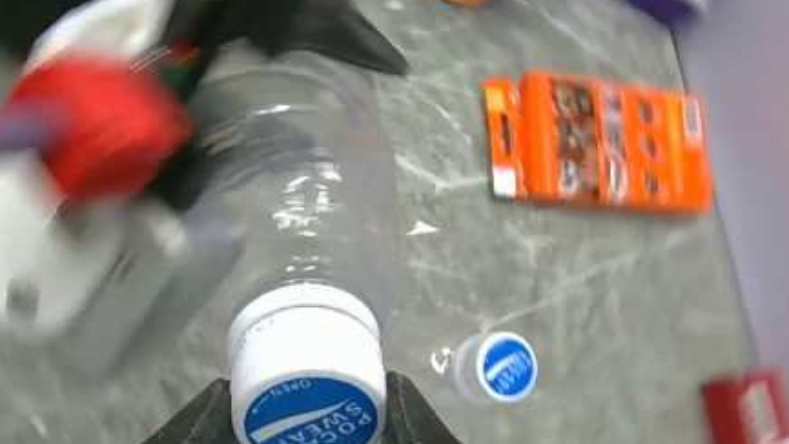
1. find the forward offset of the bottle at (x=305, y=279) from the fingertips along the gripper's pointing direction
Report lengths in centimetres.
1.0cm
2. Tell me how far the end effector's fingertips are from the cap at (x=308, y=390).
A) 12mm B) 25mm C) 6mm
B
